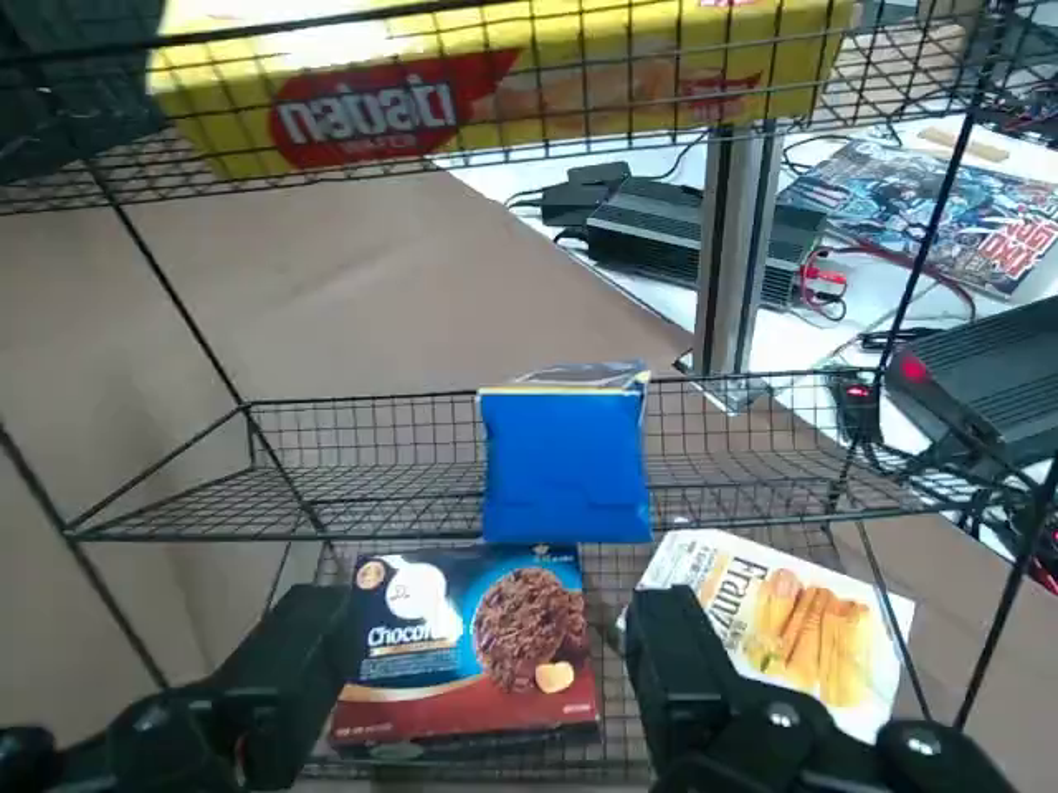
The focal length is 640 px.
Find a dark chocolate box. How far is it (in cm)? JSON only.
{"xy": [471, 643], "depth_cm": 39.4}
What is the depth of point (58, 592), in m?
0.530
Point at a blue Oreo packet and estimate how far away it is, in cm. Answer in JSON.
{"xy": [564, 425], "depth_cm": 21.5}
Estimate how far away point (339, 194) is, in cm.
98.8
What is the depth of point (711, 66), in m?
0.175
